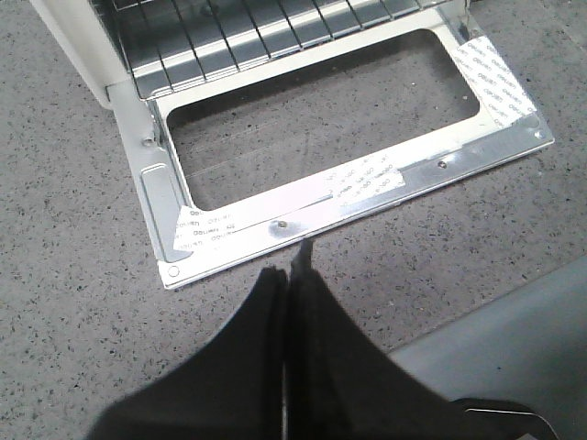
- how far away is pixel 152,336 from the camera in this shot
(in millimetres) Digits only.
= 304
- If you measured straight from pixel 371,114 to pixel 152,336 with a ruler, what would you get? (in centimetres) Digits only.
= 23.8
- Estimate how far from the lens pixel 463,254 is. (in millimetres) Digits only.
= 322
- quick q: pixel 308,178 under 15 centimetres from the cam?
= no
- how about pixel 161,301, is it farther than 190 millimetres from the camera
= yes
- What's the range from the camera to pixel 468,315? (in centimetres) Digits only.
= 30.4
